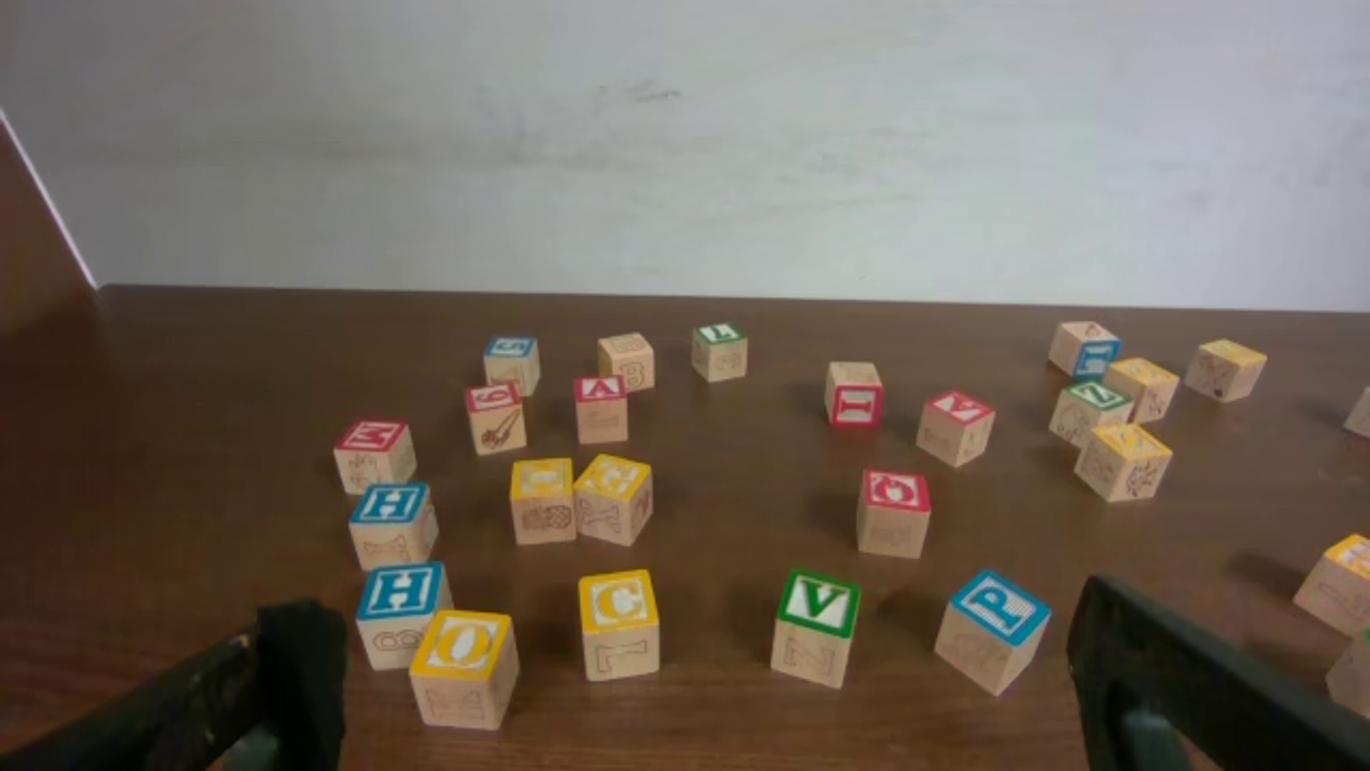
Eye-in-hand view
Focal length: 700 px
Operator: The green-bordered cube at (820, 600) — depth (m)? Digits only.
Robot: 0.284
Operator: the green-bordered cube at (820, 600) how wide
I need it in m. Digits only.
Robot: 0.029
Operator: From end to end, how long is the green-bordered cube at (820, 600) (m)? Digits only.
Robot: 0.041
